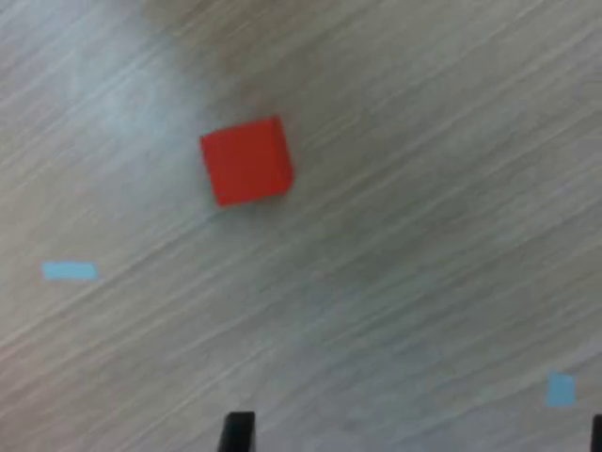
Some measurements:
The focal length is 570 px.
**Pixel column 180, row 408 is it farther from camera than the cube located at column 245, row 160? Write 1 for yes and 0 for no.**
1

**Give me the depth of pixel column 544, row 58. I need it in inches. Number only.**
8

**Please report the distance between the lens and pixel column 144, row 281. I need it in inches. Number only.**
10

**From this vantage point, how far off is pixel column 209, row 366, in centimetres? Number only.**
25

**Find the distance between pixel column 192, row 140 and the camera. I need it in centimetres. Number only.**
22

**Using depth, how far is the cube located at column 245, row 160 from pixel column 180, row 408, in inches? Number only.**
5

